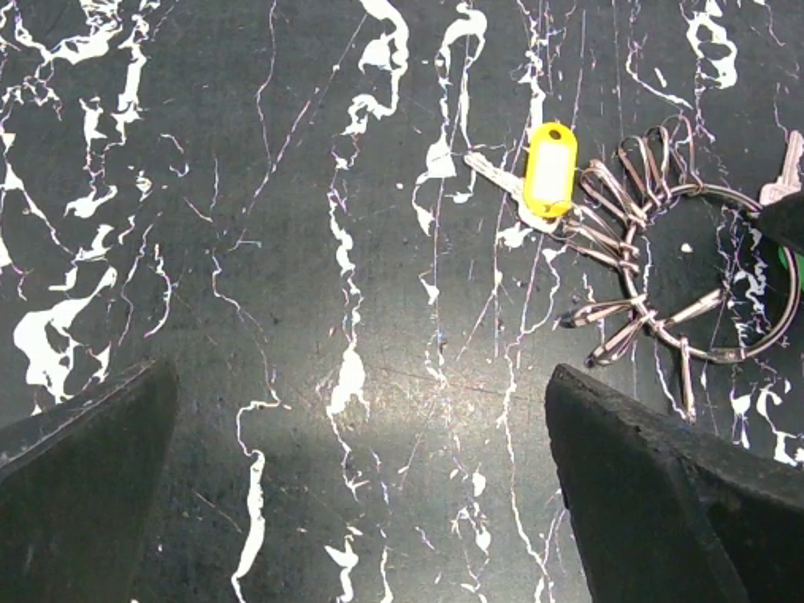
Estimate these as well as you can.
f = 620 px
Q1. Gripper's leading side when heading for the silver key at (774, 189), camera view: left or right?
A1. right

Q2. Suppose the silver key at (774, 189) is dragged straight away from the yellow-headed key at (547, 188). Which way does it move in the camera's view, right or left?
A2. right

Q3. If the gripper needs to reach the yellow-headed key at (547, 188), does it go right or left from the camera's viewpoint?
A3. right

